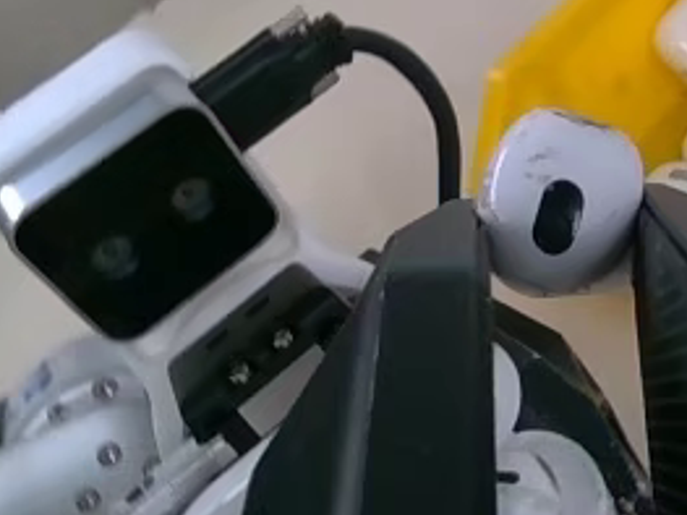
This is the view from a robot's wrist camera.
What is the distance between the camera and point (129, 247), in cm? ~20.5 cm
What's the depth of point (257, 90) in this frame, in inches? ~9.0 in
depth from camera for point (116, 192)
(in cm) ~19.8 cm
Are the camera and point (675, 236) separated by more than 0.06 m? yes
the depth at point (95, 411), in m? ~0.254 m
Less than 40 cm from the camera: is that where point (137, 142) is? yes
